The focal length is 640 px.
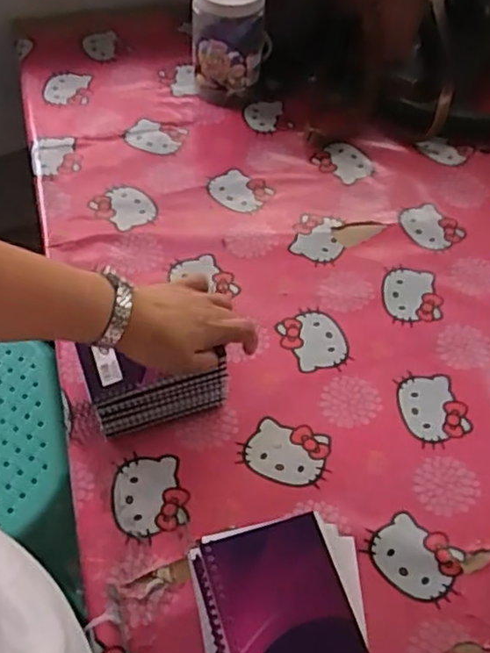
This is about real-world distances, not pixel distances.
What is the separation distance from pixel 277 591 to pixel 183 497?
0.244 metres

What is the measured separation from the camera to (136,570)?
1.926ft

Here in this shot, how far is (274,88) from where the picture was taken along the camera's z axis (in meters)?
1.026

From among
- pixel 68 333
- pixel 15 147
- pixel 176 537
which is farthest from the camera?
pixel 15 147

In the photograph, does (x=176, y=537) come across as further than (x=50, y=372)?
No

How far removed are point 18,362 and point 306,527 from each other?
55.0 centimetres

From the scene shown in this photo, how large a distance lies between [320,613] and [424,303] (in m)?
0.466

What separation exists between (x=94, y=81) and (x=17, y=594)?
85.5 cm

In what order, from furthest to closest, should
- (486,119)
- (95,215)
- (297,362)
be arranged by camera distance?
1. (486,119)
2. (95,215)
3. (297,362)

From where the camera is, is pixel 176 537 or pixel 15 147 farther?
pixel 15 147

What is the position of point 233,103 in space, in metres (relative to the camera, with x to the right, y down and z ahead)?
(-0.018, -0.337, 0.983)

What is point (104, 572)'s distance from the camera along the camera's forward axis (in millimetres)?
584

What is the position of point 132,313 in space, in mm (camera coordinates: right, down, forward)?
(-94, -10, 535)

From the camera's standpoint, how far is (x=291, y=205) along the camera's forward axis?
0.862m

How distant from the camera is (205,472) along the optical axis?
0.648m

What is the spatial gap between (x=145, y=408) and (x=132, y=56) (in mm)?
649

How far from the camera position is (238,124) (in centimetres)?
96.0

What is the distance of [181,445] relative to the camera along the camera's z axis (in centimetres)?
66.3

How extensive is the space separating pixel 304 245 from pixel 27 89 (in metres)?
0.505

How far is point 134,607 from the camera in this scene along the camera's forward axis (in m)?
0.568

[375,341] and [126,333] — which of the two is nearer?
[126,333]

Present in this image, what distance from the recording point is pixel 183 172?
2.941ft

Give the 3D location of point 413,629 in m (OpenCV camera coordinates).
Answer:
(0.150, 0.271, 0.568)
